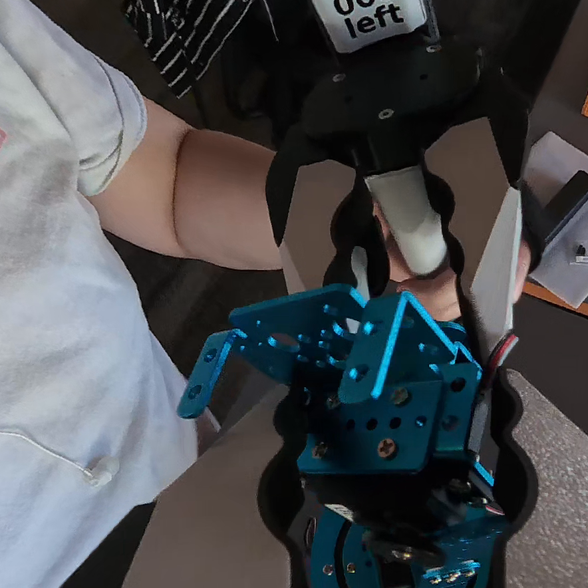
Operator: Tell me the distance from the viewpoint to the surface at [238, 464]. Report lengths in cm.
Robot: Roughly 10.0 centimeters
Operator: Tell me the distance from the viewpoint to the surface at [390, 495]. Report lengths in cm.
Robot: Roughly 12.4 centimeters
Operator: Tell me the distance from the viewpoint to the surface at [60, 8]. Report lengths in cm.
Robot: Roughly 277.2 centimeters
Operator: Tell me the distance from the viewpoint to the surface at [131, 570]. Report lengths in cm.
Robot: Roughly 7.7 centimeters
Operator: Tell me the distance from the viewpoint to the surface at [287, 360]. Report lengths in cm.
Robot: Roughly 13.5 centimeters
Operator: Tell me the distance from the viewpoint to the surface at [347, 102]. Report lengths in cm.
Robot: Roughly 23.5 centimeters
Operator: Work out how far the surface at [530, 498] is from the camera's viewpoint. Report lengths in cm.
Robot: Roughly 8.0 centimeters
